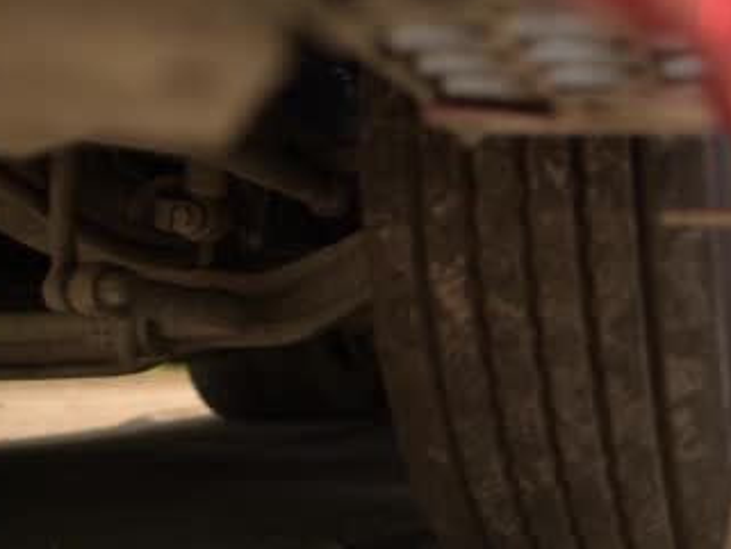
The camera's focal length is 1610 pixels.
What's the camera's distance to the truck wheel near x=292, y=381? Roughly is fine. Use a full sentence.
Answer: The distance between the camera and the truck wheel near x=292, y=381 comes out to 4.4 m.
